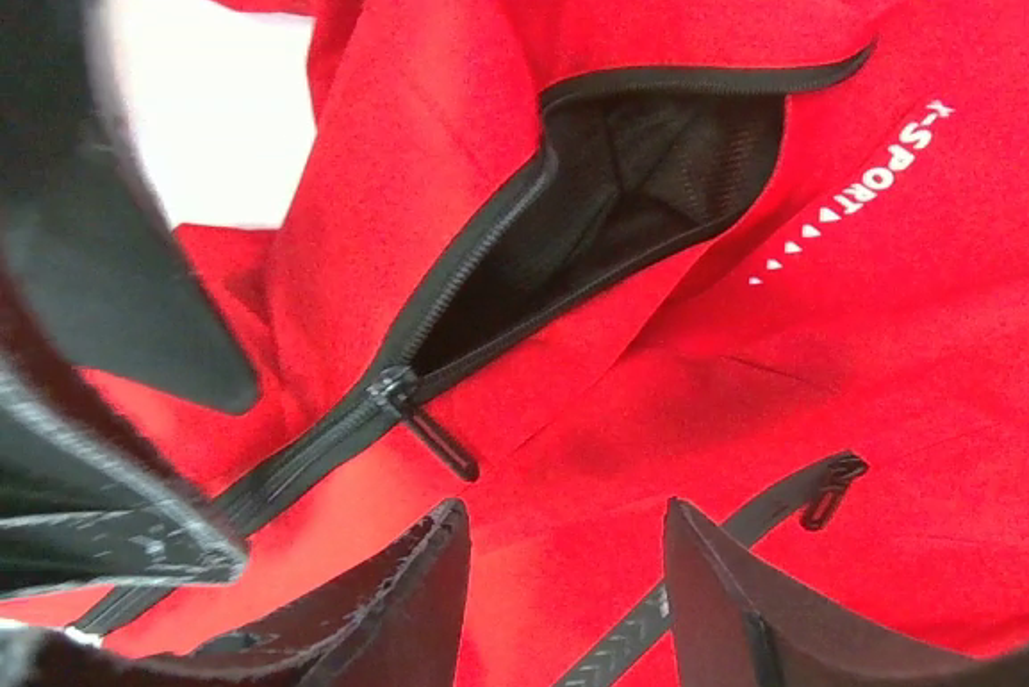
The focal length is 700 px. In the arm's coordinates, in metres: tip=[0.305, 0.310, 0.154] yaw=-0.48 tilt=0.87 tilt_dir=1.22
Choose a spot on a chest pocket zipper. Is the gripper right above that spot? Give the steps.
Chest pocket zipper: pixel (773, 505)
Spot straight below the gripper: (614, 471)
Error right in the picture ≈ 0.057 m
Error up in the picture ≈ -0.011 m
Picture right, in the arm's axes = (cos(yaw), sin(yaw)) = (cos(-0.48), sin(-0.48)) = (0.887, -0.462)
Picture up, in the arm's axes = (-sin(yaw), cos(yaw)) = (0.462, 0.887)
Move = error right × picture right + error up × picture up = 0.057 × (0.887, -0.462) + (-0.011) × (0.462, 0.887) = (0.045, -0.036) m
New position = tip + move = (0.305, 0.310) + (0.045, -0.036) = (0.350, 0.274) m
Length of the move = √(0.045² + (-0.036)²) = 0.058 m
Lined up (within 0.02 m)? 0.058 ≥ 0.02, so no
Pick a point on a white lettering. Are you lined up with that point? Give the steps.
White lettering: pixel (856, 195)
Spot straight below the gripper: (614, 471)
Error right in the picture ≈ 0.082 m
Error up in the picture ≈ 0.094 m
Picture right, in the arm's axes = (cos(yaw), sin(yaw)) = (cos(-0.48), sin(-0.48)) = (0.887, -0.462)
Picture up, in the arm's axes = (-sin(yaw), cos(yaw)) = (0.462, 0.887)
Move = error right × picture right + error up × picture up = 0.082 × (0.887, -0.462) + 0.094 × (0.462, 0.887) = (0.116, 0.045) m
New position = tip + move = (0.305, 0.310) + (0.116, 0.045) = (0.421, 0.355) m
Length of the move = √(0.116² + 0.045²) = 0.124 m
Lined up (within 0.02 m)? 0.124 ≥ 0.02, so no
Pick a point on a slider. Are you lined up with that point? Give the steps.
Slider: pixel (395, 393)
Spot straight below the gripper: (614, 471)
Error right in the picture ≈ -0.044 m
Error up in the picture ≈ 0.027 m
Picture right, in the arm's axes = (cos(yaw), sin(yaw)) = (cos(-0.48), sin(-0.48)) = (0.887, -0.462)
Picture up, in the arm's axes = (-sin(yaw), cos(yaw)) = (0.462, 0.887)
Move = error right × picture right + error up × picture up = -0.044 × (0.887, -0.462) + 0.027 × (0.462, 0.887) = (-0.027, 0.044) m
New position = tip + move = (0.305, 0.310) + (-0.027, 0.044) = (0.278, 0.354) m
Length of the move = √((-0.027)² + 0.044²) = 0.052 m
Lined up (within 0.02 m)? 0.052 ≥ 0.02, so no
